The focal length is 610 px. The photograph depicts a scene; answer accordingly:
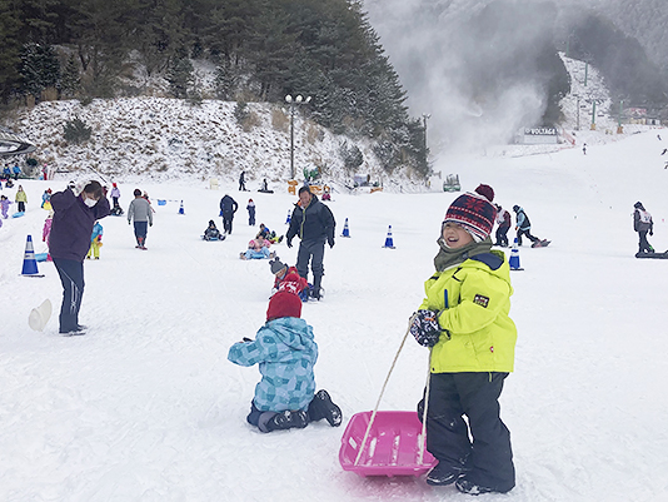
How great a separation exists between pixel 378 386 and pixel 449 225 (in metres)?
2.72

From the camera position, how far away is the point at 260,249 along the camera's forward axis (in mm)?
15437

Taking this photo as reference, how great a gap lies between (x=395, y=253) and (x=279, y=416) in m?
13.6

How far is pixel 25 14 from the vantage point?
53092mm

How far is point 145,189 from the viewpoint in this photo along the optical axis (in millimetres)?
37393

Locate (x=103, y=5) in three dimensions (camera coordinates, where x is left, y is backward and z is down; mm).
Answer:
(19156, -51482, -20286)

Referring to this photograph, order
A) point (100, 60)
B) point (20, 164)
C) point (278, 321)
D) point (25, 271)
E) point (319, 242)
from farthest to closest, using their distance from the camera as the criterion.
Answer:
point (100, 60) → point (20, 164) → point (25, 271) → point (319, 242) → point (278, 321)

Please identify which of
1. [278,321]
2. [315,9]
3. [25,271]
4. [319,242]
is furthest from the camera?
[315,9]

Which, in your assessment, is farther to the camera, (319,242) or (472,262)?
(319,242)

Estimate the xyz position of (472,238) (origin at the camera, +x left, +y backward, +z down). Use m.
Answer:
(-0.75, -3.39, -0.07)

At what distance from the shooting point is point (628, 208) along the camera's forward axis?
3827 cm

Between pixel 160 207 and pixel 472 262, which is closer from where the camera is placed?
pixel 472 262

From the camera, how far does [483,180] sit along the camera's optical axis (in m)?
55.1

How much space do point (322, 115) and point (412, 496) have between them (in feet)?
179

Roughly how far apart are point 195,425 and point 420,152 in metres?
60.1

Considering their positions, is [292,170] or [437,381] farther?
[292,170]

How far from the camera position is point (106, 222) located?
23.0 metres

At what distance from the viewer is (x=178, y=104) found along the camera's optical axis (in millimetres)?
51200

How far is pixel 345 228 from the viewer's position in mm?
21294

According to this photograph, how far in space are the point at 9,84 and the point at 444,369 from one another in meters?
55.2

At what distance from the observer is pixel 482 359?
3275mm

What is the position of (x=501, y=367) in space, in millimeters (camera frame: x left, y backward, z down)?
(-888, -3271, 621)

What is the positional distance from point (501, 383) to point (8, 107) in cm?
5424
